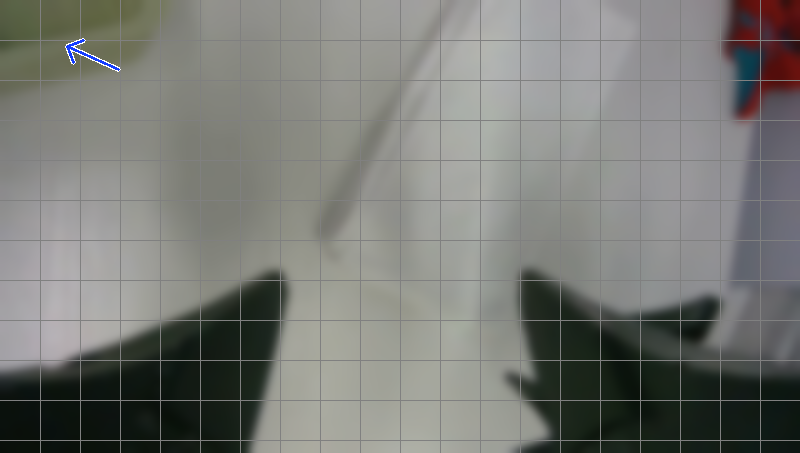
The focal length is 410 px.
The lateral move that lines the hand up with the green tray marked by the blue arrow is thirteen centimetres left.
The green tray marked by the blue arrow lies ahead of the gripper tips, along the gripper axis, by seven centimetres.
